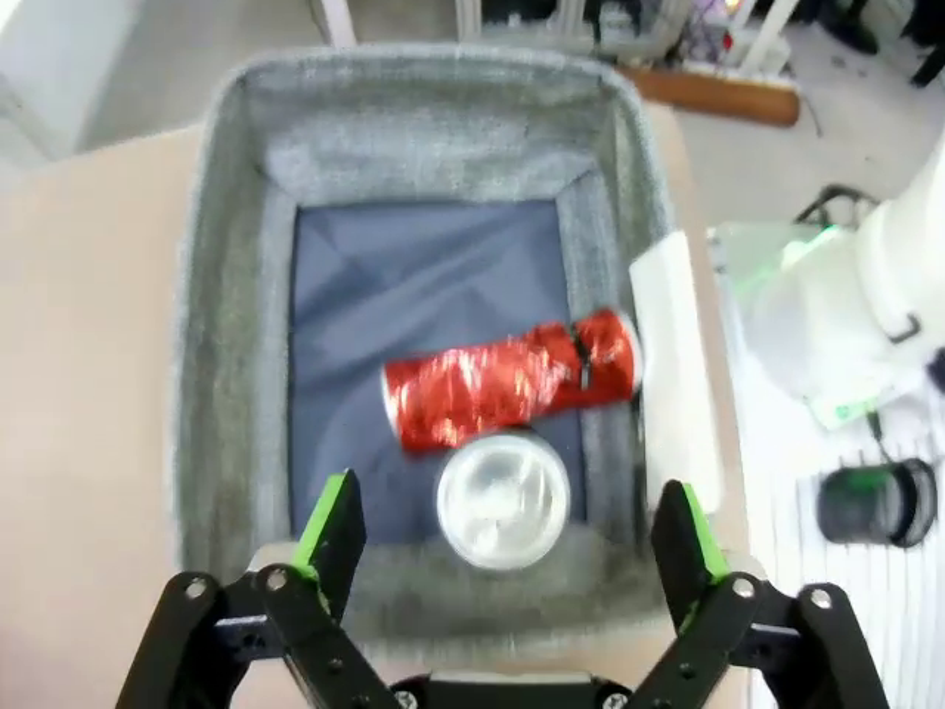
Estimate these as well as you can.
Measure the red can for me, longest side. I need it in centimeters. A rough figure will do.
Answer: 13
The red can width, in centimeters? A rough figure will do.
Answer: 4
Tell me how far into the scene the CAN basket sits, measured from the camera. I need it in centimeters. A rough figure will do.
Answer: 27
